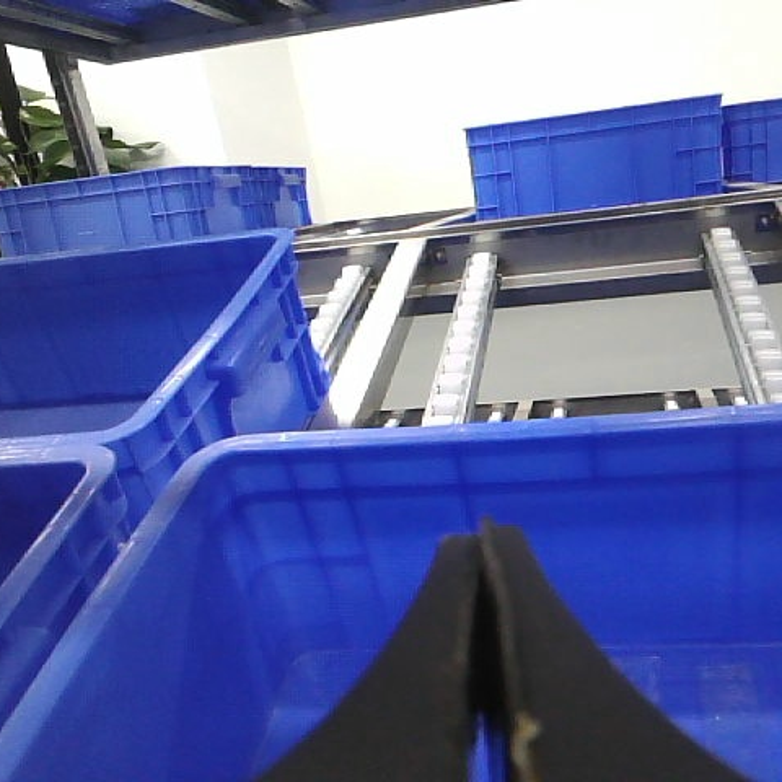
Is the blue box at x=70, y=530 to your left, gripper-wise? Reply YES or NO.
YES
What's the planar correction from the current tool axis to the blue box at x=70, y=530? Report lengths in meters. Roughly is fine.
It's 0.20 meters to the left and 0.14 meters down in the gripper's frame.
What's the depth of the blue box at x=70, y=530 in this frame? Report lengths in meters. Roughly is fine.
Roughly 0.40 meters from the viewpoint.
